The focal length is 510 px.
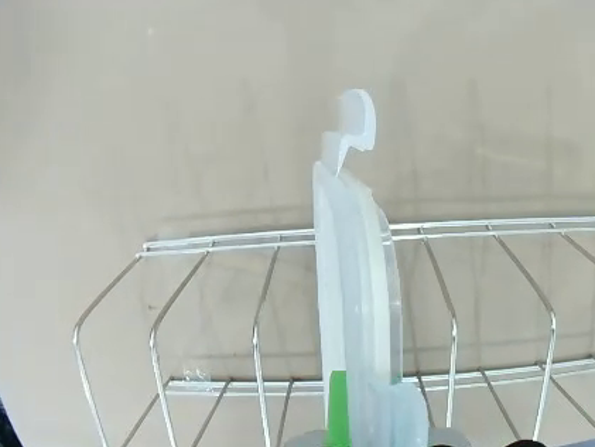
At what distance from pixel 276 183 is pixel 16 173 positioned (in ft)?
0.519

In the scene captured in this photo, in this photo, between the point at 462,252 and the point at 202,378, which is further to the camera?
the point at 202,378

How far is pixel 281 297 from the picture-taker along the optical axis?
28.0 cm

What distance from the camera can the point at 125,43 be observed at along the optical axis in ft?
0.828

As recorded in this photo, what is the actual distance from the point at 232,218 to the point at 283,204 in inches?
1.12

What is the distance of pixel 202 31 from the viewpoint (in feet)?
0.814

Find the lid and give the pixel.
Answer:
(356,328)

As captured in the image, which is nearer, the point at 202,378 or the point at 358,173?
the point at 358,173

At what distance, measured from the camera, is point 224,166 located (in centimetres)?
26.5

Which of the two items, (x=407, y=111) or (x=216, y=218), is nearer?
(x=407, y=111)

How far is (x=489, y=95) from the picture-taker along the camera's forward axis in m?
0.244

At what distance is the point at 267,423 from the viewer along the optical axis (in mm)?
299

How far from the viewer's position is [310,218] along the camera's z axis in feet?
0.876

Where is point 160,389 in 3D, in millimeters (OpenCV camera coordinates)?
(-85, 99, 294)

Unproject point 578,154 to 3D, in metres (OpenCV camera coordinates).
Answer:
(0.150, -0.039, 0.246)

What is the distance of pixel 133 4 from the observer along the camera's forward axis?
0.809ft

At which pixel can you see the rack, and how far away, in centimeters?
[493,328], 27.4 centimeters

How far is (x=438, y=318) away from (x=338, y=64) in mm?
148

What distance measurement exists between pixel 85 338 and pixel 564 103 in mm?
311
